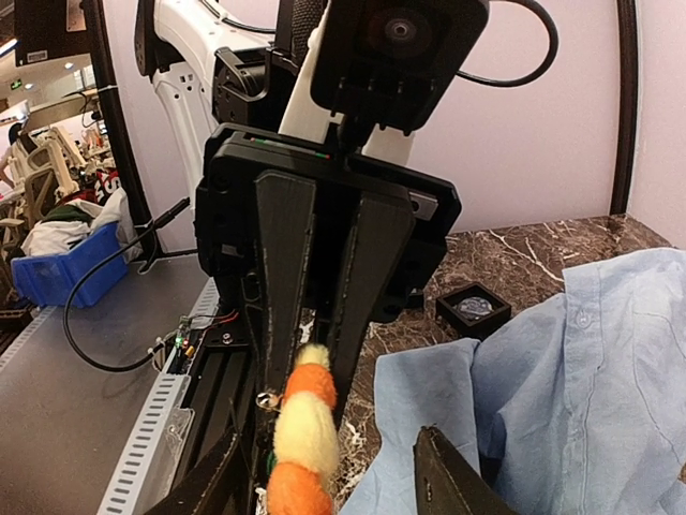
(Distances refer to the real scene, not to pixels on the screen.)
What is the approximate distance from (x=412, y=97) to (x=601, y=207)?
81.5 centimetres

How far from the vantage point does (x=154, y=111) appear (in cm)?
58.5

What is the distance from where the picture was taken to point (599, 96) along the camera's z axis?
21.87 inches

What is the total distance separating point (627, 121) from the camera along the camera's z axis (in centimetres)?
55.4

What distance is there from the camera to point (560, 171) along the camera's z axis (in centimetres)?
62.6

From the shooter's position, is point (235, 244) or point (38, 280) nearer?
point (235, 244)

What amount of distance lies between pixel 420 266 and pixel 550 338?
0.460 ft

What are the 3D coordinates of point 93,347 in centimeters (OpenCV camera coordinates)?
(-35.8, 13.2, 45.7)

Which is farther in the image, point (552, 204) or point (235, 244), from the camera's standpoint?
point (552, 204)

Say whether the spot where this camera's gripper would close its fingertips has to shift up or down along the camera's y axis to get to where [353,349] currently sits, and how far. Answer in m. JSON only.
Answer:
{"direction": "up", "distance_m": 0.028}

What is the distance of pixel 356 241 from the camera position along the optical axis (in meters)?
0.109

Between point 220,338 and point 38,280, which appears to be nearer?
point 220,338

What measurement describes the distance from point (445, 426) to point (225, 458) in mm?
181

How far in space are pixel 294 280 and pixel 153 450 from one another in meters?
0.316

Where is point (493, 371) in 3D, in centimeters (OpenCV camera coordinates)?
(11.2, 7.9, 23.2)

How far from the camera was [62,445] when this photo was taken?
296 mm

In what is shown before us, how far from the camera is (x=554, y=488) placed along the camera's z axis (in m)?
0.167

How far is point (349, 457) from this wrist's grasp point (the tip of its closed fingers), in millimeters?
225

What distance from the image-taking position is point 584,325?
0.213m

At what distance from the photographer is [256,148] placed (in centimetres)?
12.2

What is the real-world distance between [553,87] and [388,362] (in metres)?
0.609

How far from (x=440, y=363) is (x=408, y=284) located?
0.119 meters

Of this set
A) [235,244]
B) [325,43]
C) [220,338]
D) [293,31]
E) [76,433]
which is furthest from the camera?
[220,338]

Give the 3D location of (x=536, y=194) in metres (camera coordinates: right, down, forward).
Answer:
(0.402, -0.126, 0.645)

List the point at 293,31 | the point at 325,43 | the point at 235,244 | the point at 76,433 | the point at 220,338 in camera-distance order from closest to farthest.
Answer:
the point at 325,43 → the point at 235,244 → the point at 293,31 → the point at 76,433 → the point at 220,338

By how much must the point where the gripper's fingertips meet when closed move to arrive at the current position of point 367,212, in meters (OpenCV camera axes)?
(0.010, -0.066, 0.020)

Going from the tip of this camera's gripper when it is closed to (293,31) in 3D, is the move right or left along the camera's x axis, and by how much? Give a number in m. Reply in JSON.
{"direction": "left", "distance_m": 0.021}
